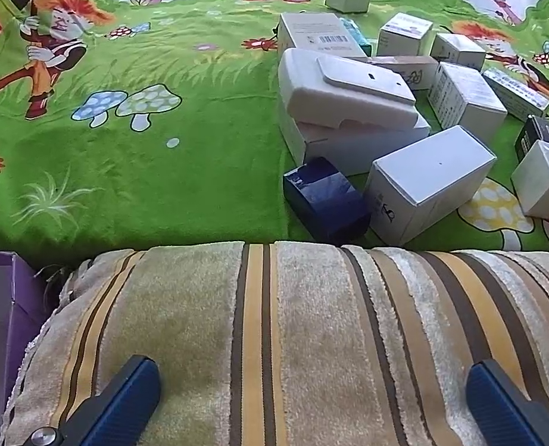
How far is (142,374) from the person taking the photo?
98 millimetres

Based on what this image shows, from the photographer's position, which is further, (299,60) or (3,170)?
(3,170)

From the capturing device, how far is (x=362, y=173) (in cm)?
24.1

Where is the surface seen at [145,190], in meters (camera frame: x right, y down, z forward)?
(-0.085, -0.022, 0.232)

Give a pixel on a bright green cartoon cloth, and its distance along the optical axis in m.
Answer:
(94, 174), 0.241 m

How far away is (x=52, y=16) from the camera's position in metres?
0.366

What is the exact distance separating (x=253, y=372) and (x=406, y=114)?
176mm

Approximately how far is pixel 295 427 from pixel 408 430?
33mm

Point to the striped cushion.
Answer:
(320, 406)

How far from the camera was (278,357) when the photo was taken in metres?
0.109

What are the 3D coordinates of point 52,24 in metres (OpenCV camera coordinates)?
(-0.297, -0.263, 0.365)

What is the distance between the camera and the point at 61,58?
361mm

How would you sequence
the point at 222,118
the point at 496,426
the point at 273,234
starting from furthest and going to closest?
the point at 222,118 > the point at 273,234 > the point at 496,426

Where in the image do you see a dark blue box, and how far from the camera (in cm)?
[326, 205], 19.5 cm

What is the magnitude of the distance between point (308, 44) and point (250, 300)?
0.207 metres

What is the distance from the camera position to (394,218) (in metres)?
0.190

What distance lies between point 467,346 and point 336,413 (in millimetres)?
52

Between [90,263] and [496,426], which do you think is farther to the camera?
[90,263]

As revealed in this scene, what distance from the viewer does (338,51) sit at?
24.7 centimetres

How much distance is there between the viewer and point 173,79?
1.029 ft
